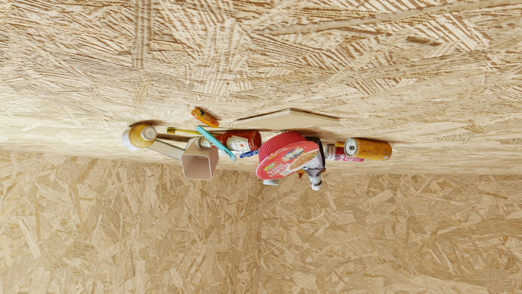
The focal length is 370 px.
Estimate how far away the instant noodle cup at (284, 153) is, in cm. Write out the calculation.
Opposite edges: (256, 175), (318, 144)
Real size across the line of sight ≈ 19.6 cm
Size in the image = sqrt((318 - 256)^2 + (175 - 144)^2) = 69 px
Distance from the camera = focal length * real size / size in the image = 370 * 19.6 / 69 = 105.1 cm
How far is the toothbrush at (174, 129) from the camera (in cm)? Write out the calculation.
Opposite edges: (166, 131), (219, 134)
Real size across the line of sight ≈ 16.0 cm
Size in the image = sqrt((219 - 166)^2 + (134 - 131)^2) = 53 px
Distance from the camera = focal length * real size / size in the image = 370 * 16.0 / 53 = 111.7 cm
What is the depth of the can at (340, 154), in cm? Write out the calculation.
Opposite edges: (325, 156), (363, 159)
Real size across the line of sight ≈ 13.5 cm
Size in the image = sqrt((363 - 325)^2 + (159 - 156)^2) = 38 px
Distance from the camera = focal length * real size / size in the image = 370 * 13.5 / 38 = 131.4 cm
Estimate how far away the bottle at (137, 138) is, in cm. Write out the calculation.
Opposite edges: (122, 136), (156, 136)
Real size across the line of sight ≈ 9.6 cm
Size in the image = 156 - 122 = 34 px
Distance from the camera = focal length * real size / size in the image = 370 * 9.6 / 34 = 104.5 cm
